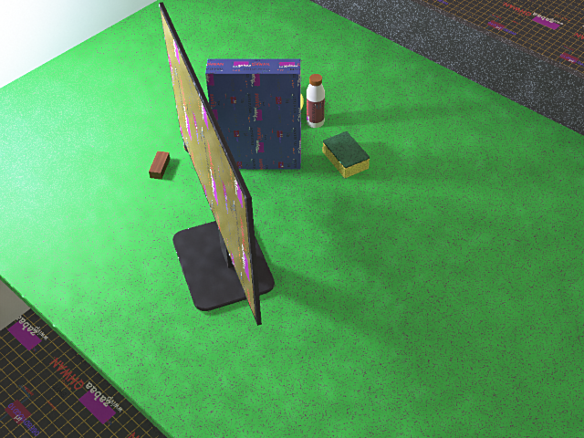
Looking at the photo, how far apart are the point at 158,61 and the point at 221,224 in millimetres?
805

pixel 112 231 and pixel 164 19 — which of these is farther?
pixel 112 231

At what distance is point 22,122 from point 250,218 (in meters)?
1.023

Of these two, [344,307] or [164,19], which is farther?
[344,307]

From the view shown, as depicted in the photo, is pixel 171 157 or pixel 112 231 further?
pixel 171 157

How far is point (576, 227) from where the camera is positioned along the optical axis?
1650 millimetres

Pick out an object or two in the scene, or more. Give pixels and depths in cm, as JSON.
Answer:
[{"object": "bottle", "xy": [315, 101], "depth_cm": 181.1}, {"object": "sponge", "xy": [346, 154], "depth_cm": 175.4}]

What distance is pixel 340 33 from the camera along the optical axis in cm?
213.1

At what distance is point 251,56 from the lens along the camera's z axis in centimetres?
206.7

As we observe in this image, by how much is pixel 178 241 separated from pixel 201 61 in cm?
63.8

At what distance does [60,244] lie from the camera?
1640 millimetres

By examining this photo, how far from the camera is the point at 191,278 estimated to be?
156.1cm

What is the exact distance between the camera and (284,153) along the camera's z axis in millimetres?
1741

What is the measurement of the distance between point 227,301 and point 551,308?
645 millimetres

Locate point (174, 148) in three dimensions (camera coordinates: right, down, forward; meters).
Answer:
(-0.282, -0.170, 1.832)

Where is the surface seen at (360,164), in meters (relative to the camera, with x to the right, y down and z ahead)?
(0.159, -0.125, 1.750)

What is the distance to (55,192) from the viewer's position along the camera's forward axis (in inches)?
68.57

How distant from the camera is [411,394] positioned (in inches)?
54.81
